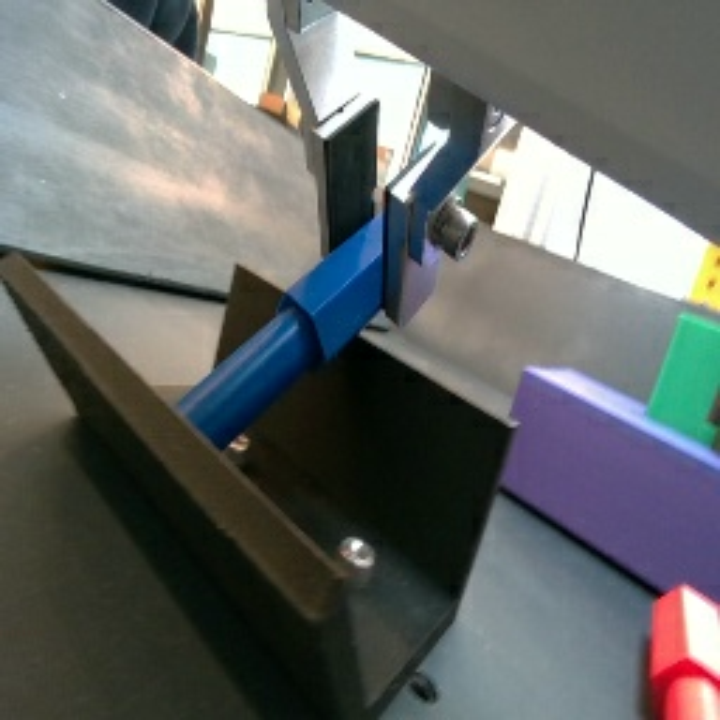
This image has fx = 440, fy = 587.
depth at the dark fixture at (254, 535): 6.2cm
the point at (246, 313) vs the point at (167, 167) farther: the point at (167, 167)
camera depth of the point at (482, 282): 56.2cm
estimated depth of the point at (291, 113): 241.9cm
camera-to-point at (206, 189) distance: 39.0cm
